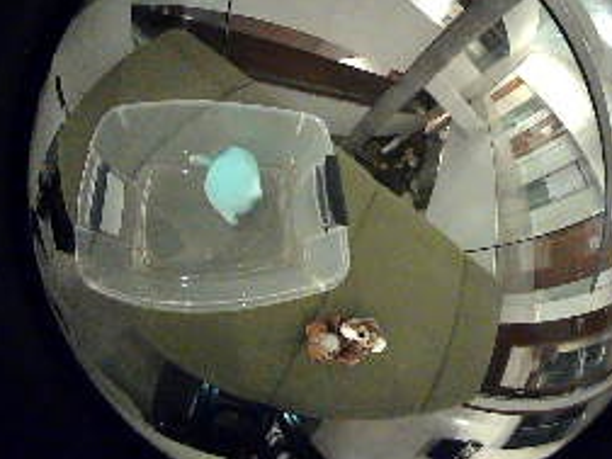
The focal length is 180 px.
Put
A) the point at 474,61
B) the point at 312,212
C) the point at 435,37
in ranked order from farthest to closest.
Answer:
the point at 474,61 → the point at 435,37 → the point at 312,212

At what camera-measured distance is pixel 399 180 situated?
450.1 centimetres

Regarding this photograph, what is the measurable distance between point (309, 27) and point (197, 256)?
3973mm

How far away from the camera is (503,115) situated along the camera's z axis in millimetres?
2063

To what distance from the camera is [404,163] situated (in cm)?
453.1

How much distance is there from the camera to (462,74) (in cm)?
235.0

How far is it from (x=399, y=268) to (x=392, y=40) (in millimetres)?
4337

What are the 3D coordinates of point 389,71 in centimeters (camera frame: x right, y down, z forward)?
(175.1, -362.8, 285.8)

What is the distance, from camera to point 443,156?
3.713 metres

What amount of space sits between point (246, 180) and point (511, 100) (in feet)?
20.691

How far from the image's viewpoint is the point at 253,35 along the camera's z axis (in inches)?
92.75

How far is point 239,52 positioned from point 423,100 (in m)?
5.051

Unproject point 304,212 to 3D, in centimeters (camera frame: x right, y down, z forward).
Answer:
(-0.3, -3.5, 39.1)

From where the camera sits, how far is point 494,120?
7.693 feet

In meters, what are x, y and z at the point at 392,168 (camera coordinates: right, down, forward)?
(2.453, -1.712, 4.629)

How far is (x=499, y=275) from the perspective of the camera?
1.395 m

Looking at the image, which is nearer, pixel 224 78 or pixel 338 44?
pixel 224 78

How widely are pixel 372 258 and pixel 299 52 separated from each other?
455.6 cm

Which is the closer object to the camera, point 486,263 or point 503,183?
point 486,263

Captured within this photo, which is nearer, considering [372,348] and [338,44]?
[372,348]

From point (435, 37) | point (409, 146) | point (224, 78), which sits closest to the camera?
point (224, 78)

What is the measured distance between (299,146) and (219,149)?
0.565 ft

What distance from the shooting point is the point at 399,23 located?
5.377 ft
